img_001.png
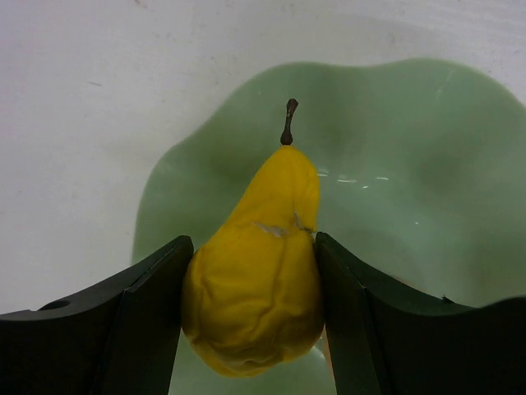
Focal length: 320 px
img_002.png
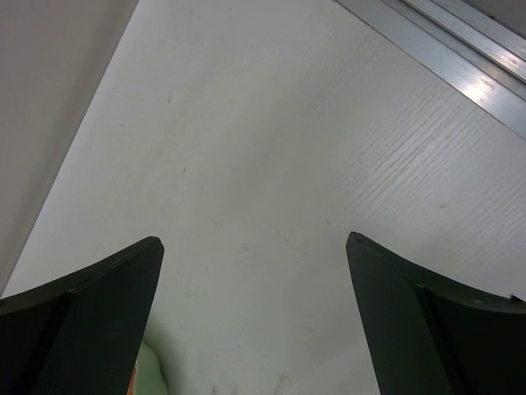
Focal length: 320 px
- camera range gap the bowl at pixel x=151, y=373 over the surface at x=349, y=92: 3.7 inches
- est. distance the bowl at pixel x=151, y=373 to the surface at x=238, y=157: 10.5 inches
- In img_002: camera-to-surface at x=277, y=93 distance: 12.3 inches
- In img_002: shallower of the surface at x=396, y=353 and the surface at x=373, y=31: the surface at x=396, y=353
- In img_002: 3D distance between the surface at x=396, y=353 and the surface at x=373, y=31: 10.0 inches
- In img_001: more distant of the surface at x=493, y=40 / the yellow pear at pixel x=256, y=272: the surface at x=493, y=40
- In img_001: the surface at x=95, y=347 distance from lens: 2.6 inches
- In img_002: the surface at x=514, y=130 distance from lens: 8.5 inches
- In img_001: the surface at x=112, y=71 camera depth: 9.1 inches
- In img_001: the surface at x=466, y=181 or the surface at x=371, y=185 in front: the surface at x=466, y=181
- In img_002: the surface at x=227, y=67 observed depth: 13.5 inches
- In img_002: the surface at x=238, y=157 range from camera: 13.3 inches
